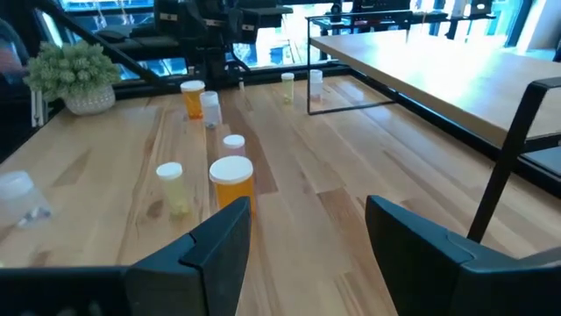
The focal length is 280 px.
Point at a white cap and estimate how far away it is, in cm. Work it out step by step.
Position in the image: (230, 171)
Edge pixels: (209, 170), (252, 170)
Size in the image = 252 − 209 = 43 px
True size ≈ 4.5 cm
Depth = focal length × true size / size in the image = 280 × 4.5 / 43 = 29.3 cm
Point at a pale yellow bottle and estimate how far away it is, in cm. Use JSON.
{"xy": [170, 170], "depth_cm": 30.4}
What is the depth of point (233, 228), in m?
0.080
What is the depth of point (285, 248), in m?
0.289
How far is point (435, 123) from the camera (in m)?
0.523
